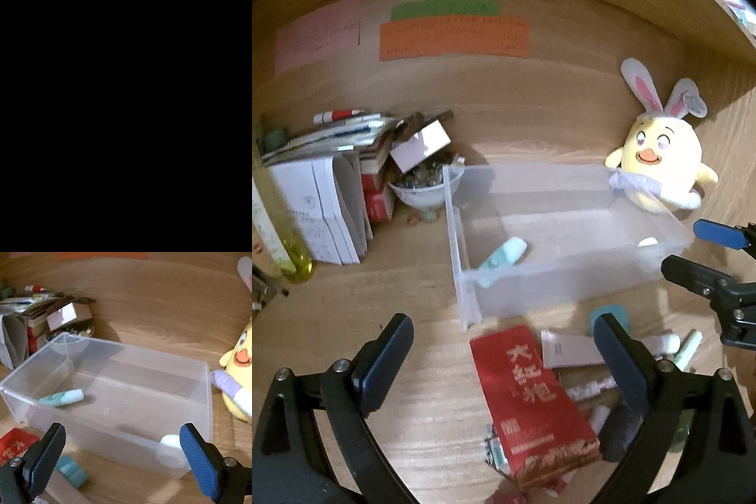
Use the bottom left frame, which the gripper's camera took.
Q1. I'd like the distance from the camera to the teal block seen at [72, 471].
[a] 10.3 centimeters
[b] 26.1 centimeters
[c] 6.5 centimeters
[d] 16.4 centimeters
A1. [d]

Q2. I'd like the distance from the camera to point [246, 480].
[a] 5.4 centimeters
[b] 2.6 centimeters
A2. [a]

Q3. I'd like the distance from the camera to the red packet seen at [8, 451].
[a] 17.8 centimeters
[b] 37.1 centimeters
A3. [a]

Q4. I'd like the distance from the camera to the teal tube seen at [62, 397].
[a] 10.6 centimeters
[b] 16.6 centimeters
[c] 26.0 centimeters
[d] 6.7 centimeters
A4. [c]

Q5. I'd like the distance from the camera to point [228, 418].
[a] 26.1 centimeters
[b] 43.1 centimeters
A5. [a]

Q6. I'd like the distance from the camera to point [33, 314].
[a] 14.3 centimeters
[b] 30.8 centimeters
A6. [b]

